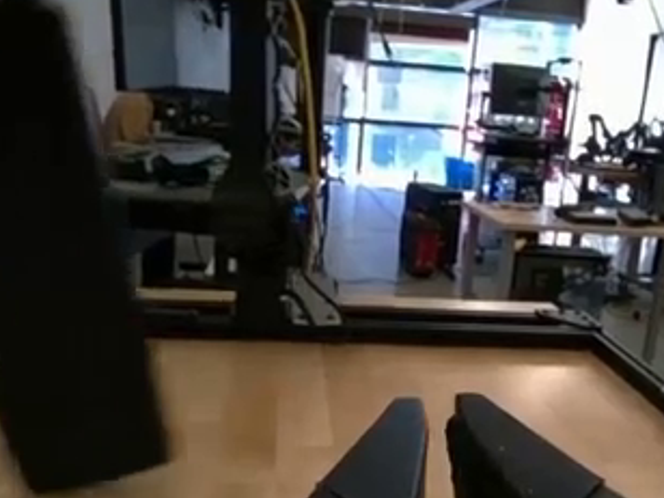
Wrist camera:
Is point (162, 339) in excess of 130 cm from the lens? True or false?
false

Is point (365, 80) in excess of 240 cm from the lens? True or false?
true

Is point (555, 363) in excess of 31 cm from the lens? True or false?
true

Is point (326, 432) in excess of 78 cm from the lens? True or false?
false

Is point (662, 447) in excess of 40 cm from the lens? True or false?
true

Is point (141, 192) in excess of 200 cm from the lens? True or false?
false

